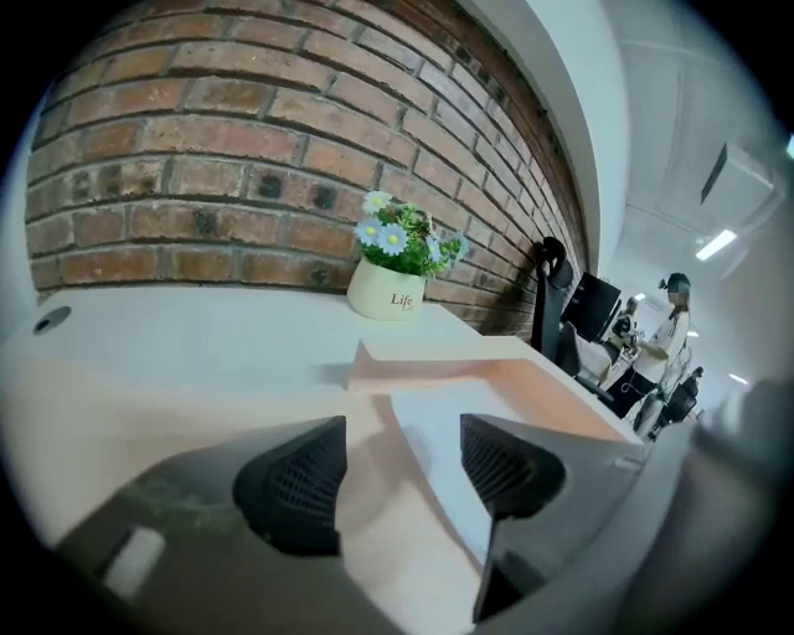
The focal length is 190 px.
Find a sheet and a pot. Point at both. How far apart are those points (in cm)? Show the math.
Sheet: at (434, 453), depth: about 12.0 cm
Pot: at (388, 288), depth: about 26.0 cm
Gap in the image plane: about 14.9 cm
Depth gap = 26.0 - 12.0 = 14.0 cm
Distance = sqrt(gap in the image plane^2 + depth gap^2) = sqrt(14.9^2 + 14.0^2) = 20.4 cm
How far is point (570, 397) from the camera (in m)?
0.143
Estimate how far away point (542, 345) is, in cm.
51.8
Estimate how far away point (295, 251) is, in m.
0.253
